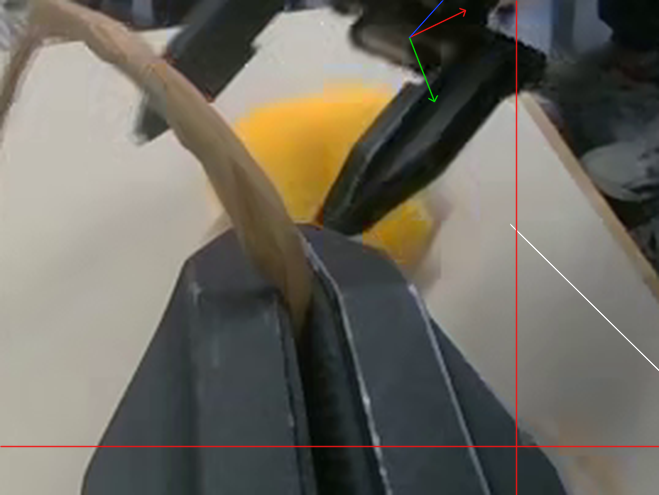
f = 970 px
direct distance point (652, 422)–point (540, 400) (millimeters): 40
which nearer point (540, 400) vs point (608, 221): point (540, 400)
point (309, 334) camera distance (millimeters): 78
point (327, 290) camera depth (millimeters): 79
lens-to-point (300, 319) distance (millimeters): 79
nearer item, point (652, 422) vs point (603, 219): point (652, 422)
